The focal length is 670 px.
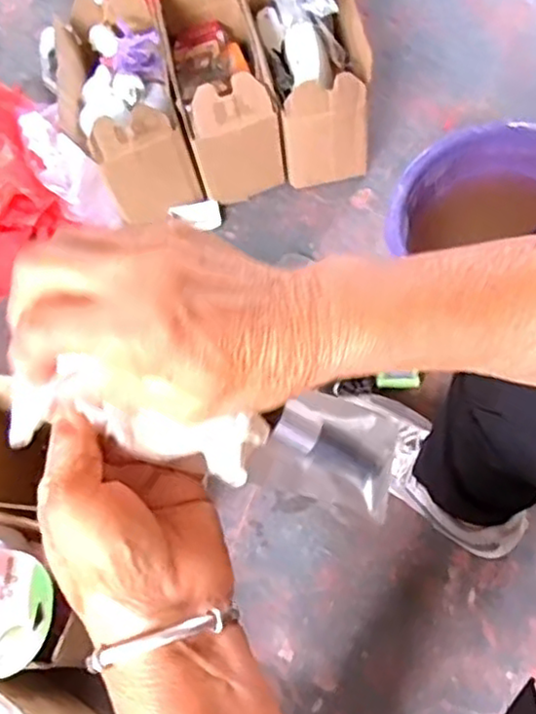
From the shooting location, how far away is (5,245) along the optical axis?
871 millimetres

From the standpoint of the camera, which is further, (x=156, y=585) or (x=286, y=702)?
(x=286, y=702)

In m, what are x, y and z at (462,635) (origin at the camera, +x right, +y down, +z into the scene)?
(0.203, 0.291, 0.665)

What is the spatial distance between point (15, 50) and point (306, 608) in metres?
0.959

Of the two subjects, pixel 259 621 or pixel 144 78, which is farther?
pixel 144 78

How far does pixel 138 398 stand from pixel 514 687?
1.875 feet

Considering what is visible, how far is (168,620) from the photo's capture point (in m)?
0.241

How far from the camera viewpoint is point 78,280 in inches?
9.77

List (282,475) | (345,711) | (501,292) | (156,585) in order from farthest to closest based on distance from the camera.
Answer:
(345,711) > (282,475) > (501,292) > (156,585)

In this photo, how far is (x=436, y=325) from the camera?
10.71 inches

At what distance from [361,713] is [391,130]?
0.767 m

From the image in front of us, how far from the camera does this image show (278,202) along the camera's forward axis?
3.068 ft

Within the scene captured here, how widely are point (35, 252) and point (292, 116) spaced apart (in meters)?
0.635

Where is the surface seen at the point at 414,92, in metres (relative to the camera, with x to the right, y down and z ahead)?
(0.213, -0.381, 0.994)

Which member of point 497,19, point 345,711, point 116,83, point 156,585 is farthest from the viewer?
point 497,19

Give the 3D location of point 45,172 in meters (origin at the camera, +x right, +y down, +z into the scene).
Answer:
(-0.278, -0.228, 0.881)

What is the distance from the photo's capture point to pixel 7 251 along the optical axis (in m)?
0.874

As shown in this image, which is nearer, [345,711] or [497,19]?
[345,711]

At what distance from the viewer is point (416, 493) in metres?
0.654

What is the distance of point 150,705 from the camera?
0.229 m

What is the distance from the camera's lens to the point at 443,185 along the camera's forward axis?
0.840 m

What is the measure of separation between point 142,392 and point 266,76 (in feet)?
2.152

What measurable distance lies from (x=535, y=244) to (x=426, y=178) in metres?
0.563
